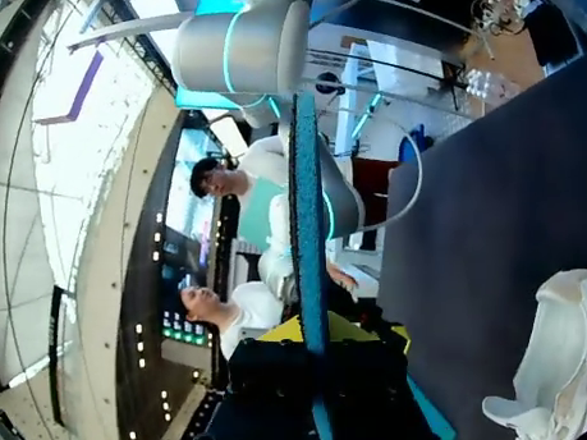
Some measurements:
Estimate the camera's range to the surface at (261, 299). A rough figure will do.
1.2m.
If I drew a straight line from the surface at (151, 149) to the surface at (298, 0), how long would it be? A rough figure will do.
6.1m.
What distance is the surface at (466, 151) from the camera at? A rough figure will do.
0.5m.
